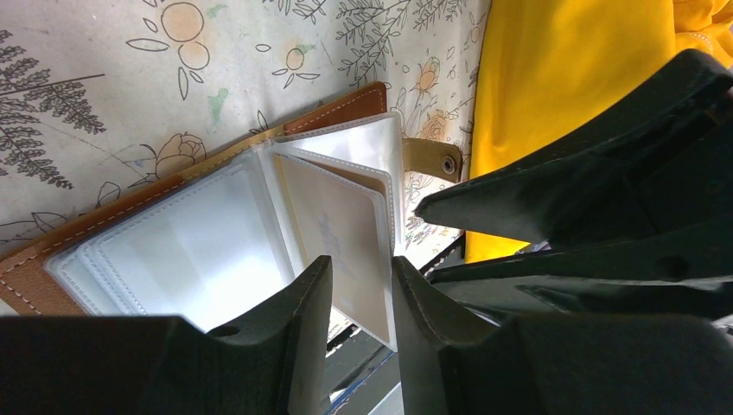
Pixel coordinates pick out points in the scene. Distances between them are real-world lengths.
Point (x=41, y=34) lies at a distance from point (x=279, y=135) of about 7.7 cm.
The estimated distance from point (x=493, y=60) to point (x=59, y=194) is 23.0 cm.
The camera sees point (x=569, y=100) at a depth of 22.0 cm.
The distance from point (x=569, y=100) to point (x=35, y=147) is 24.7 cm.
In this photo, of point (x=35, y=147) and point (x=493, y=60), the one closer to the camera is point (x=35, y=147).
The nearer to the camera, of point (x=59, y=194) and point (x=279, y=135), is point (x=59, y=194).
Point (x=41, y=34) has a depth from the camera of 9.3 cm.
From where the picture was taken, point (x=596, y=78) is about 20.7 cm away.
